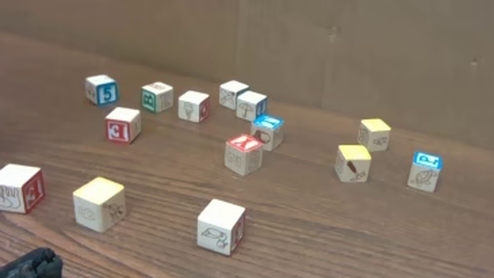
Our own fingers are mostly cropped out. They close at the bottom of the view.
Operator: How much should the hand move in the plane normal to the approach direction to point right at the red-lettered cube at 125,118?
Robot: 19.3 centimetres to the left and 14.0 centimetres down
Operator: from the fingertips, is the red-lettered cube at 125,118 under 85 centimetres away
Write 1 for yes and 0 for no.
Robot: 1
